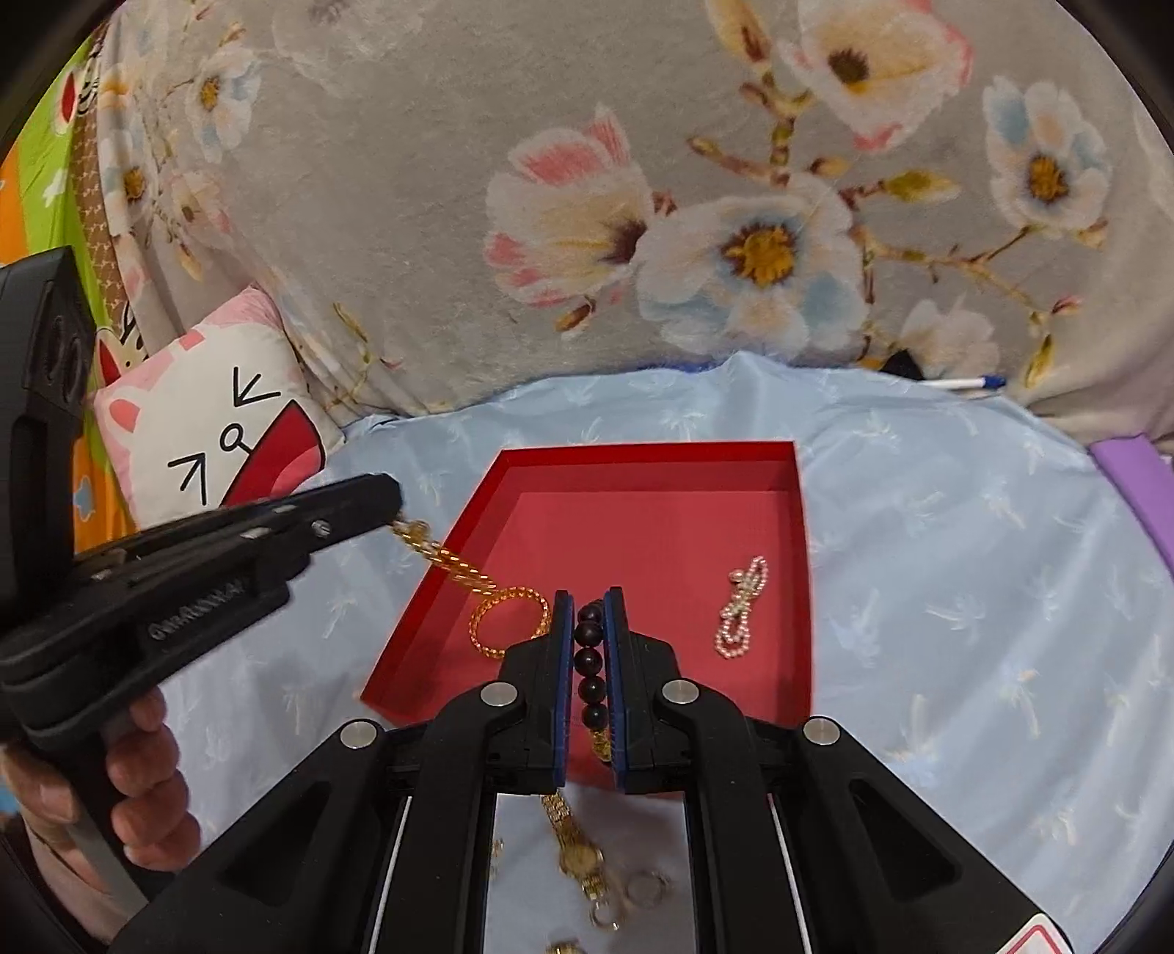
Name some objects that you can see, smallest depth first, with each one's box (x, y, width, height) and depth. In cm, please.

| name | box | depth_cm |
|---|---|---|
| gold wristwatch | [541, 793, 79, 138] | 17.2 |
| red tray | [361, 443, 451, 281] | 34.1 |

